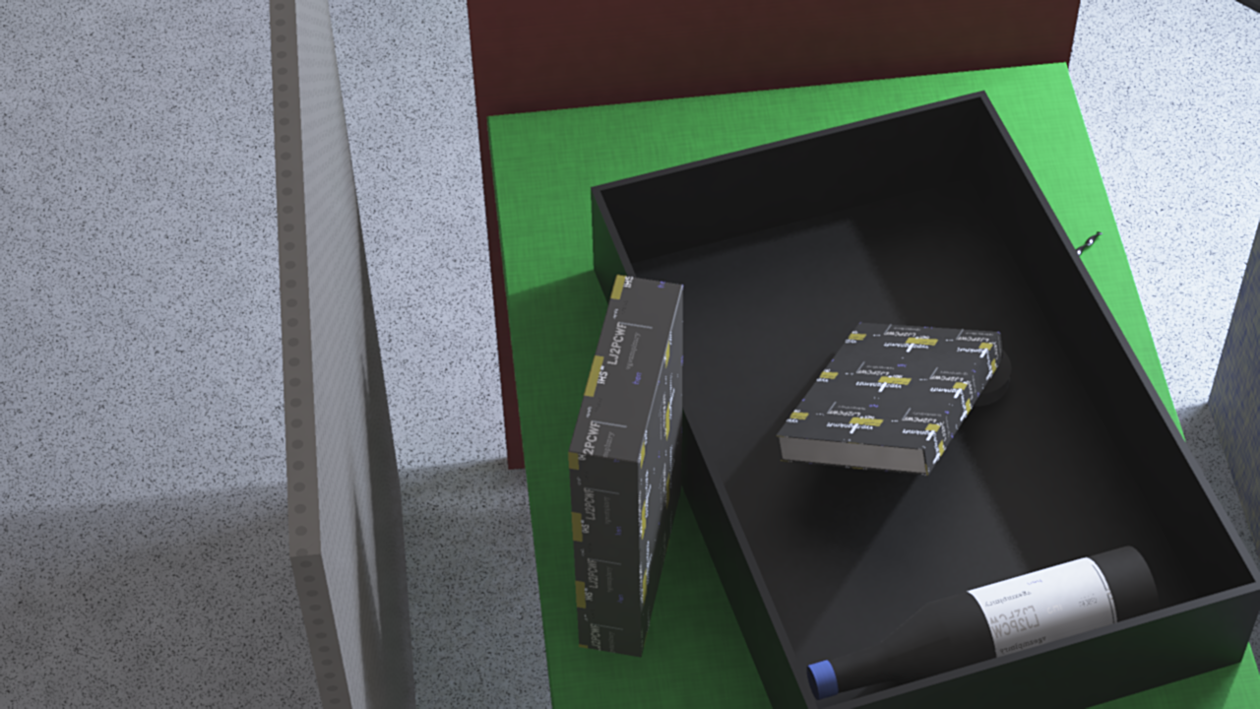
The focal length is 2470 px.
**hey which is further back, point (150,198) or the box at (627,464)**
point (150,198)

**Report the depth value at the book at (891,398). Use m. Roughly is fine.**
2.2

**Between the bottle at (998,621) and the box at (627,464), how far is it? Use m. Roughly is fine.**
0.4

**Taking depth into account, what's the distance between point (1173,160) and the book at (891,398)? Use m. Roughly is fine.**
1.3

**What's the camera depth reading for the bottle at (998,621)? Use m. Roughly is fine.**
2.1

**How far is point (1016,578) from where the picture was taken? Use m. Roughly is fine.**
2.1

**how far between point (1052,704) and point (1016,578)
Use m. Roughly is fine.**
0.1

**In three-dimensional space, how far apart are point (677,512) and point (1160,63)? Use m. Roughly is fine.**
1.5

